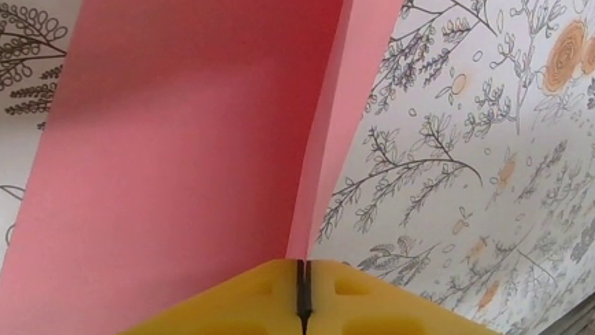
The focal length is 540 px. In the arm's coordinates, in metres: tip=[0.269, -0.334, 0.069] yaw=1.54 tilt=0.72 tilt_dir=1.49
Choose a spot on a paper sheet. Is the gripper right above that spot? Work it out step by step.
Paper sheet: at (209, 35)
Spot straight below the gripper: (157, 157)
Error right in the image ≈ 0.017 m
Error up in the image ≈ 0.028 m
Image right, in the arm's axes = (cos(yaw), sin(yaw)) = (cos(1.54), sin(1.54)) = (0.031, 1.000)
Image up, in the arm's axes = (-sin(yaw), cos(yaw)) = (-1.000, 0.031)
Move = error right · image right + error up · image up = 0.017 · (0.031, 1.000) + 0.028 · (-1.000, 0.031) = (-0.027, 0.018) m
New position = tip + move = (0.269, -0.334) + (-0.027, 0.018) = (0.242, -0.316) m
Distance to move = √((-0.027)² + 0.018²) = 0.032 m
Lined up (within 0.02 m)? 0.032 ≥ 0.02, so no
